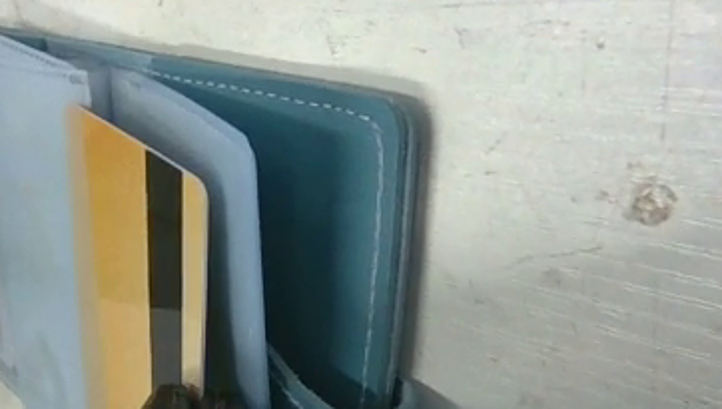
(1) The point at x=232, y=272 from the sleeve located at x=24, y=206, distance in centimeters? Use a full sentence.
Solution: A string stretched from the point at x=232, y=272 to the sleeve located at x=24, y=206 would measure 8.1 cm.
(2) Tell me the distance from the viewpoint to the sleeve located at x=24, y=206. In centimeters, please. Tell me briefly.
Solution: The depth of the sleeve located at x=24, y=206 is 18.9 cm.
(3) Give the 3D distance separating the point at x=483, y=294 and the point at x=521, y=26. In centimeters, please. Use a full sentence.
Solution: A string stretched from the point at x=483, y=294 to the point at x=521, y=26 would measure 3.4 cm.
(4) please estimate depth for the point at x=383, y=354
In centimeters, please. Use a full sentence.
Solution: The point at x=383, y=354 has a depth from the camera of 12.6 cm.
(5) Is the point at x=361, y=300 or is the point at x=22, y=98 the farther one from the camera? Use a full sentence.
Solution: In terms of distance to the camera, between the point at x=361, y=300 and the point at x=22, y=98 the larger belongs to the point at x=22, y=98.
